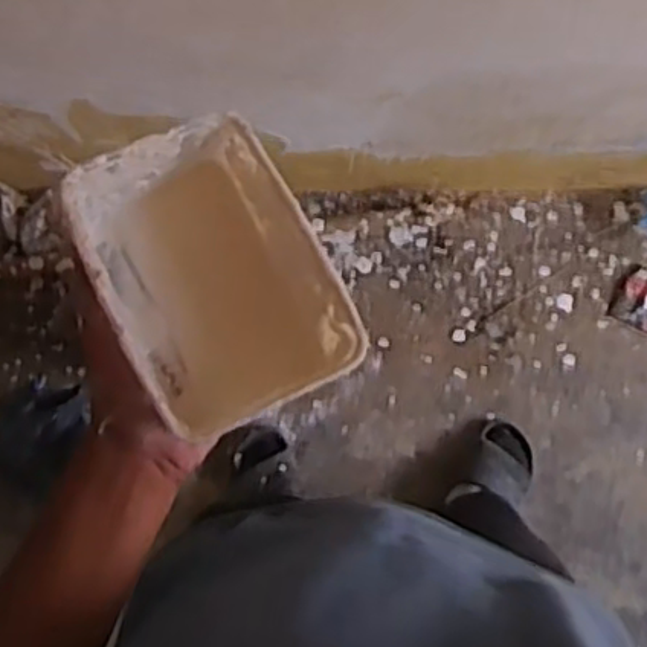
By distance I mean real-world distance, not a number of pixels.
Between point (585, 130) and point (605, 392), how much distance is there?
1.591 ft

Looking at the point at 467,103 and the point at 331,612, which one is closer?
the point at 331,612

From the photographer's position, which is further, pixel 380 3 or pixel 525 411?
pixel 525 411

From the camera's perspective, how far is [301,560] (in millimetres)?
521

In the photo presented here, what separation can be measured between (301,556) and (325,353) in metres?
0.118

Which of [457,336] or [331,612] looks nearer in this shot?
[331,612]

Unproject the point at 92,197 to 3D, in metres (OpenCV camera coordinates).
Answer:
(-0.137, -0.075, 0.520)

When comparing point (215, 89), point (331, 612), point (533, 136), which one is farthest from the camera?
point (533, 136)

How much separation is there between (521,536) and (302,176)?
0.618m

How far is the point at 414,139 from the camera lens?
1.175 m

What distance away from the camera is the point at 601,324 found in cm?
145.7

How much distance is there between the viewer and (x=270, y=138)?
114.0 centimetres

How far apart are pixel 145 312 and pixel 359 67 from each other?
482mm

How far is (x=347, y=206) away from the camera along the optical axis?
4.690 feet

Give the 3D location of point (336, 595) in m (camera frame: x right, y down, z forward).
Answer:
(0.005, 0.135, 0.461)

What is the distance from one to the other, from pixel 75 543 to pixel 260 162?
238mm

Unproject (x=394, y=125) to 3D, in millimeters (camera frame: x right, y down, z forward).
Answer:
(86, -244, 1114)

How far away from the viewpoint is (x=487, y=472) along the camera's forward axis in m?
1.391

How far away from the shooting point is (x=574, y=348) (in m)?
1.457

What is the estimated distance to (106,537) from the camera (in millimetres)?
484

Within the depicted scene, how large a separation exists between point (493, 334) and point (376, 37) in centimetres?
72.4

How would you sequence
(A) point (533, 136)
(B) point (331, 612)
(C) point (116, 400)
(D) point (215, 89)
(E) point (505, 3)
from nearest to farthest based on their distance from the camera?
(B) point (331, 612)
(C) point (116, 400)
(E) point (505, 3)
(D) point (215, 89)
(A) point (533, 136)

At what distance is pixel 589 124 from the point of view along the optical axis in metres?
1.084
